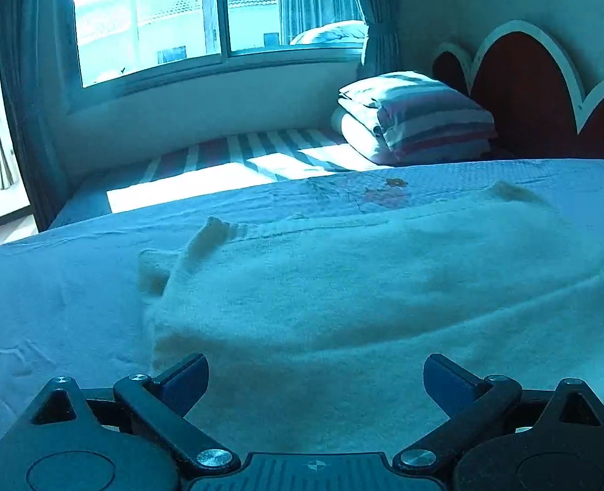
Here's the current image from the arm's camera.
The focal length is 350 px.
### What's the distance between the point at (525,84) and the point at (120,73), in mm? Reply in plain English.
The point at (525,84) and the point at (120,73) sit about 1972 mm from each other.

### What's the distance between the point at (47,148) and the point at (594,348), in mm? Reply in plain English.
The point at (47,148) and the point at (594,348) sit about 1996 mm from each other.

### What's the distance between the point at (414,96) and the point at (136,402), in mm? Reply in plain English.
The point at (414,96) and the point at (136,402) sit about 1324 mm from each other.

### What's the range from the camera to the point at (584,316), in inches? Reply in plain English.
The estimated depth of the point at (584,316) from the camera is 7.2 in.

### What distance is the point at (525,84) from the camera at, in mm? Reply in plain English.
The point at (525,84) lies at roughly 1081 mm from the camera.

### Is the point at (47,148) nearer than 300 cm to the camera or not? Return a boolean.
true

